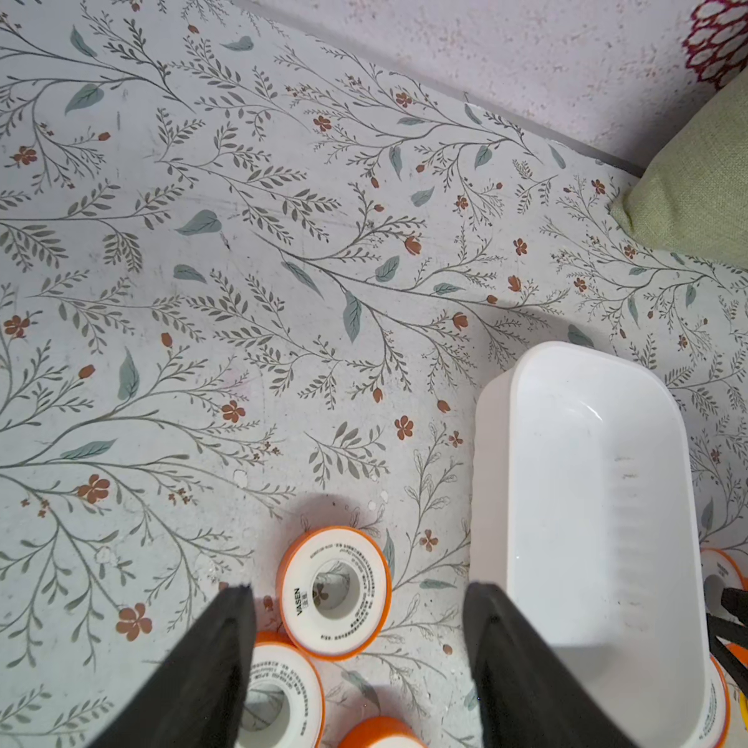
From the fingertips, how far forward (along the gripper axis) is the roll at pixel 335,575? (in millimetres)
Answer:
~131 millimetres
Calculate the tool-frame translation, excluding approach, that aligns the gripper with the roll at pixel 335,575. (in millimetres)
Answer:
left: 24 millimetres, down: 154 millimetres
